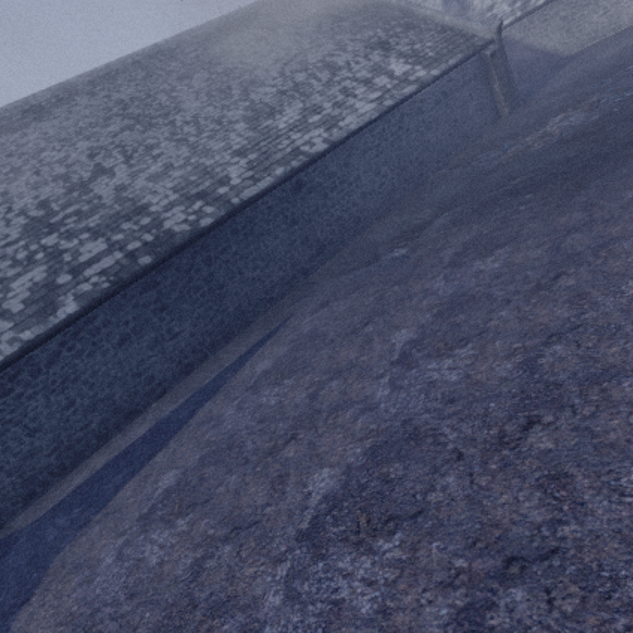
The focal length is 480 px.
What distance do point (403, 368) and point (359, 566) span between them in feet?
11.4

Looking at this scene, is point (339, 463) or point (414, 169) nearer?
point (339, 463)

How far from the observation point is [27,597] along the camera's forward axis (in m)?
6.53

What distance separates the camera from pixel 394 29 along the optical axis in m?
21.3

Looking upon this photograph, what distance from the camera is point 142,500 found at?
7.52m

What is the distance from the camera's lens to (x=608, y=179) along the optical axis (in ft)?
33.0

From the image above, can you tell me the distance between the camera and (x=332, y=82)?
18087mm

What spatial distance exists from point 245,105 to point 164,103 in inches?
107

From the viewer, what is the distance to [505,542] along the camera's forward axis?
4.01 metres

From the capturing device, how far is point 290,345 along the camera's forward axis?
1054 centimetres

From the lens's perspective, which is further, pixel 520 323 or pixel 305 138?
pixel 305 138

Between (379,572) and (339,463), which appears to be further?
(339,463)

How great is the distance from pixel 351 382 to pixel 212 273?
6556 mm

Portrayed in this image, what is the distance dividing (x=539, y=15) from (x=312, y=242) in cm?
2177

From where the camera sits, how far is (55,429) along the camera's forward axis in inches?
399

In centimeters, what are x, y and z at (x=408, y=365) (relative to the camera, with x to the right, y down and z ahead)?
(137, 77, 739)

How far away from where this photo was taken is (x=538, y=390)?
5550 millimetres

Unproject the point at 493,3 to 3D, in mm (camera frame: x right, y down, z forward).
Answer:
(9752, -17400, 29993)

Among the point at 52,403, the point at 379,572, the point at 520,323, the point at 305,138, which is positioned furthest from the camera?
the point at 305,138

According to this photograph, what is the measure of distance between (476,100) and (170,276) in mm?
15295

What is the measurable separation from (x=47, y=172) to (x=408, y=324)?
11.6 m

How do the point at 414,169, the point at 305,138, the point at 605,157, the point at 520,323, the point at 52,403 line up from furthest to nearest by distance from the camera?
the point at 414,169 > the point at 305,138 > the point at 605,157 > the point at 52,403 > the point at 520,323

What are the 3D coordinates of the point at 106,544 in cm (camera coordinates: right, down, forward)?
(-327, 355, 685)
